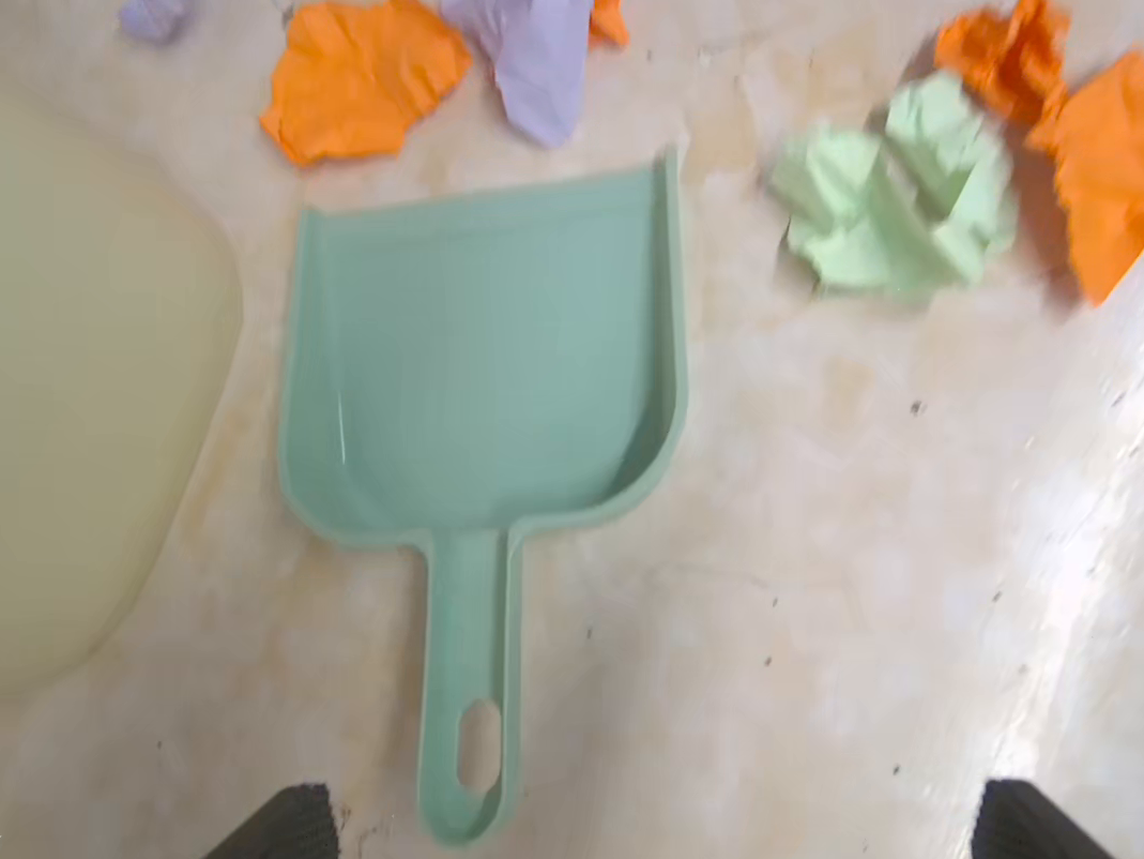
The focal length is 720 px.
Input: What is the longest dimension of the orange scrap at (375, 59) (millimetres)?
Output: 82 mm
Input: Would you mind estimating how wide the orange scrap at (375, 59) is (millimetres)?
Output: 55 mm
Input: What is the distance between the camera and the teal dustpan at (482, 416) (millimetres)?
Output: 260 mm
